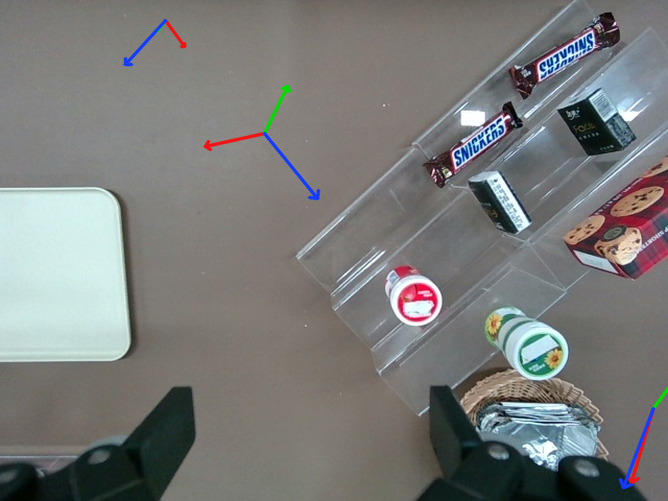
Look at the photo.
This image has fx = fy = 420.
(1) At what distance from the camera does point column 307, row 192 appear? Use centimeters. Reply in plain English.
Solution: In this image, the depth of point column 307, row 192 is roughly 60.2 centimetres.
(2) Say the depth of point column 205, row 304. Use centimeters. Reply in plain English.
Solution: Measured from the camera, point column 205, row 304 is 62.7 centimetres away.
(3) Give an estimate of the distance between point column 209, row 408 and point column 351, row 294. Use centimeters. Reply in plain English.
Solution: Measured point to point, point column 209, row 408 and point column 351, row 294 are 29.2 centimetres apart.
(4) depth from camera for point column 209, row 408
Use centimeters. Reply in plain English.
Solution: The distance from the camera to point column 209, row 408 is 65.3 centimetres.
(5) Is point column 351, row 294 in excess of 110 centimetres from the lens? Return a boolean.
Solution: false
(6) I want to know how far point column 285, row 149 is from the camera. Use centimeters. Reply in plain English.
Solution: Point column 285, row 149 lies at roughly 59.2 centimetres from the camera.
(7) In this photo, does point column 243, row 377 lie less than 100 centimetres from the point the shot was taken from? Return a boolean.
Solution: true
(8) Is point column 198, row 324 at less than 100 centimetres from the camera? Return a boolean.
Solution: true
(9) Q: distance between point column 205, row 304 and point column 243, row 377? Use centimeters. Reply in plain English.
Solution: The real-world distance between point column 205, row 304 and point column 243, row 377 is approximately 12.9 centimetres.
